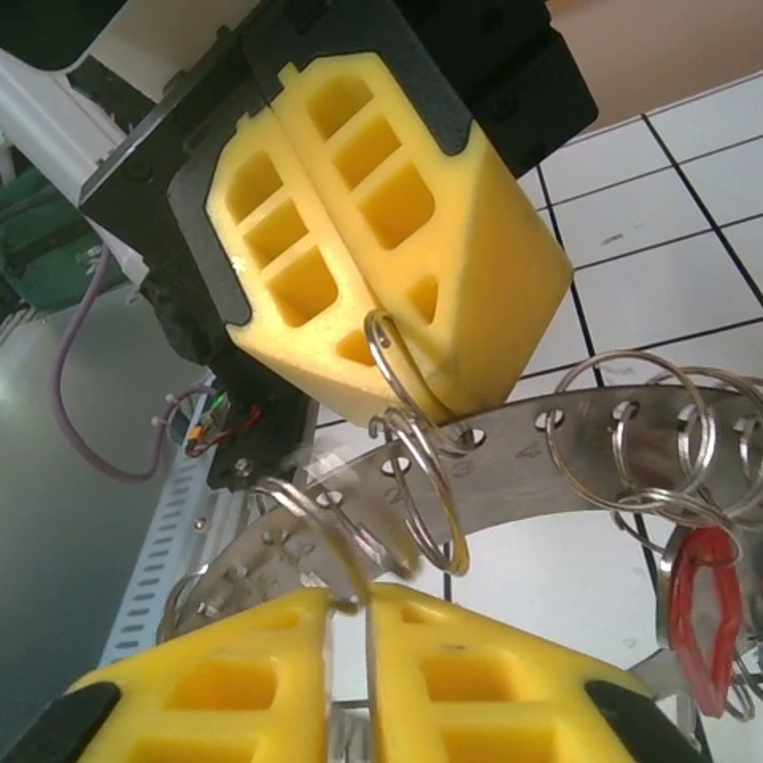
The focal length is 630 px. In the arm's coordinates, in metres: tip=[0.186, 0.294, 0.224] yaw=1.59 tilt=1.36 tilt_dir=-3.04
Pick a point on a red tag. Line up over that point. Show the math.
Red tag: at (708, 612)
Where the gripper would land: below the image
Offset right in the image ≈ 0.050 m
Offset up in the image ≈ 0.004 m
Image right, in the arm's axes = (cos(yaw), sin(yaw)) = (cos(1.59), sin(1.59)) = (-0.019, 1.000)
Image up, in the arm's axes = (-sin(yaw), cos(yaw)) = (-1.000, -0.019)
Move = offset right · image right + offset up · image up = 0.050 · (-0.019, 1.000) + 0.004 · (-1.000, -0.019) = (-0.005, 0.050) m
Target = tip + move = (0.186, 0.294) + (-0.005, 0.050) = (0.181, 0.344) m
Distance to move = √((-0.005)² + 0.050²) = 0.050 m
Already lined up (within 0.02 m)? 0.050 ≥ 0.02, so no
